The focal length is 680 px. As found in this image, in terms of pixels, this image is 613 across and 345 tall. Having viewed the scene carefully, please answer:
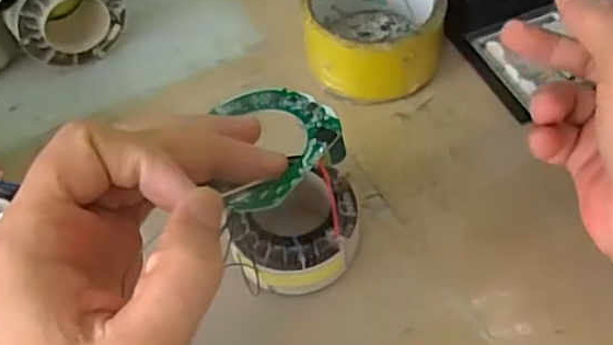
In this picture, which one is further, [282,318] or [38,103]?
[38,103]

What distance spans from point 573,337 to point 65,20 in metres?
0.36

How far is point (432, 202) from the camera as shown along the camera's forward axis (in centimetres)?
36.8

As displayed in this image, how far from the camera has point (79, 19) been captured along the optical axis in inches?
17.94

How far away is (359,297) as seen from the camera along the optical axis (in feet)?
1.12

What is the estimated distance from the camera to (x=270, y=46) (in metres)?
0.45

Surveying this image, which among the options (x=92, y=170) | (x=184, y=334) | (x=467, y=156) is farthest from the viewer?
(x=467, y=156)

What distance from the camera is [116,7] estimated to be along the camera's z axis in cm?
43.9

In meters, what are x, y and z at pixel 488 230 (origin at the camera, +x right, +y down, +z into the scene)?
(0.096, 0.030, 0.350)

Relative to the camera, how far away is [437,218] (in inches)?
14.21

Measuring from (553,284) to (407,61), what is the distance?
0.15m

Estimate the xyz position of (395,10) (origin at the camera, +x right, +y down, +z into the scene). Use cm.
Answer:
(6.0, -10.9, 45.2)

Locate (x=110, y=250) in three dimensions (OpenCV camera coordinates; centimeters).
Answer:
(-7.0, 2.8, 25.2)

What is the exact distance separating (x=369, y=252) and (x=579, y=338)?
112 mm

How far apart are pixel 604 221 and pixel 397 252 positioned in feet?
0.35

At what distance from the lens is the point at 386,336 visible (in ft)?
1.08

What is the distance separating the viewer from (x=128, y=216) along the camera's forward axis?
0.855ft

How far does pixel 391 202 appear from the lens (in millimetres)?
372

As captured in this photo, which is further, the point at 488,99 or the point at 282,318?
the point at 488,99

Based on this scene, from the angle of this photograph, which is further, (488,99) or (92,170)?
(488,99)

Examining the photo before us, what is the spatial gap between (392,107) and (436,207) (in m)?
0.08

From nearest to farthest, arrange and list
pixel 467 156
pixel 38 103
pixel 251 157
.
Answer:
pixel 251 157
pixel 467 156
pixel 38 103

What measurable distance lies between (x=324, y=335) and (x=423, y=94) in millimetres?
165
